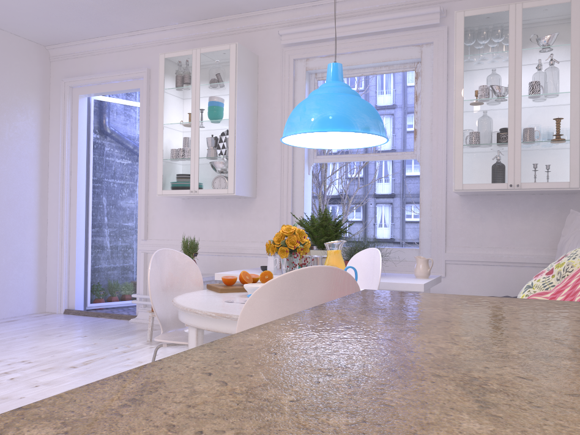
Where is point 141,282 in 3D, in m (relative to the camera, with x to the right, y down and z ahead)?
(-1.50, 0.65, 5.48)

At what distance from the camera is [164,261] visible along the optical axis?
8.77 feet

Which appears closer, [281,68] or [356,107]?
[356,107]

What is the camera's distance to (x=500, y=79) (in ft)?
12.5

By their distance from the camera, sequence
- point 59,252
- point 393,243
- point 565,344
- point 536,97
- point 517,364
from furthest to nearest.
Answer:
point 393,243
point 59,252
point 536,97
point 565,344
point 517,364

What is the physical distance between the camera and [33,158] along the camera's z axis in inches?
231

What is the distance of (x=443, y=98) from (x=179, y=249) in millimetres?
2798

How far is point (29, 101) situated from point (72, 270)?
73.7 inches

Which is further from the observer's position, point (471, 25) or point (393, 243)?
point (393, 243)

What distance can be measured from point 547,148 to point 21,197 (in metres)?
5.02

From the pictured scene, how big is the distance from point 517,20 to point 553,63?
40 cm

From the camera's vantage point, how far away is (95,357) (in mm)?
3931

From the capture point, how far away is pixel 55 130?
19.8 feet

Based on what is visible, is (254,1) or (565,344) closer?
(565,344)

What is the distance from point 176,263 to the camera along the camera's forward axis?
9.01 feet

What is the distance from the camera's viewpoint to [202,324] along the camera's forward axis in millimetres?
2108

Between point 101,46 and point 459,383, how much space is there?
6113 mm

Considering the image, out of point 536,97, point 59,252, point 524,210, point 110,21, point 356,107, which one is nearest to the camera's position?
point 356,107

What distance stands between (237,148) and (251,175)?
337 millimetres

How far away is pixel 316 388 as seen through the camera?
34cm

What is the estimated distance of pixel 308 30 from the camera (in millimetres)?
4716

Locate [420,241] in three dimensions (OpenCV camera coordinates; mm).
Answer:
(1066, 195, 4416)

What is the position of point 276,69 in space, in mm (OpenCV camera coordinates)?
(-125, -1345, 4948)
